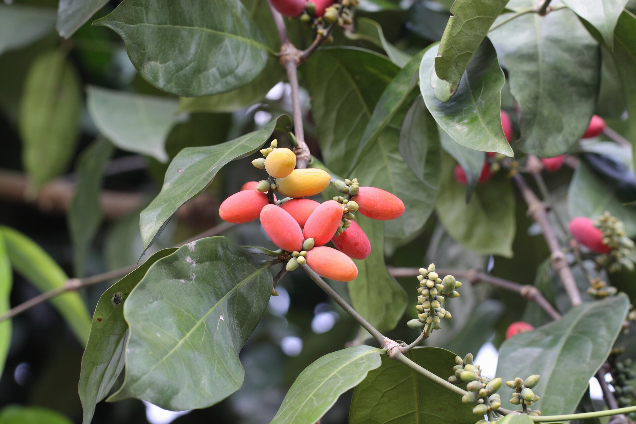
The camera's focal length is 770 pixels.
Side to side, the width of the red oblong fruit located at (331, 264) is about 0.011 m.
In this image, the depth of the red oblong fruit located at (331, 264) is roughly 0.298 m.
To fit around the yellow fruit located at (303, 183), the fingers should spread 0.011 m.
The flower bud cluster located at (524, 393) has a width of 0.013 m.
